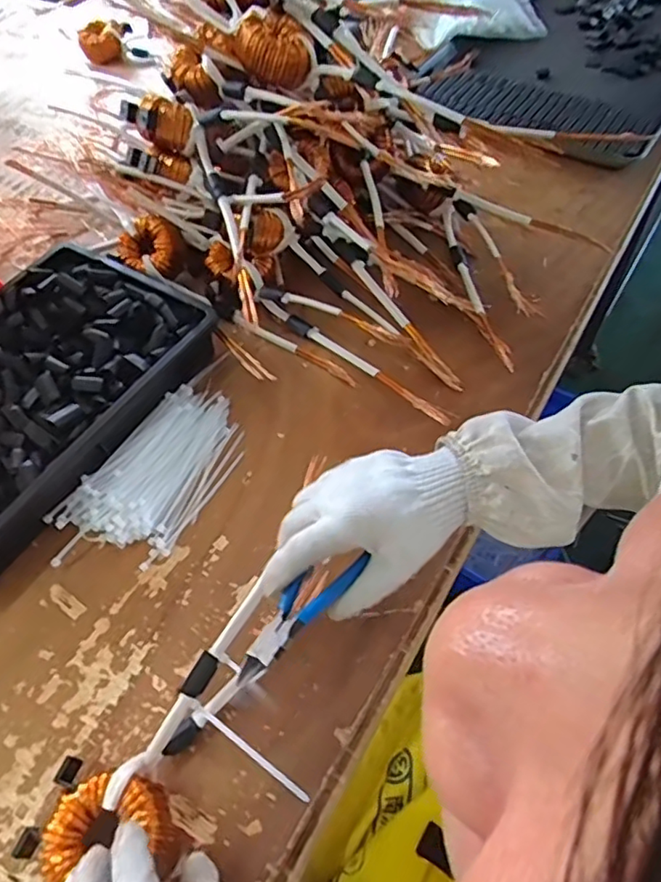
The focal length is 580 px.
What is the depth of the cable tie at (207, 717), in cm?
38.6
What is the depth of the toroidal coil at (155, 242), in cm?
69.6
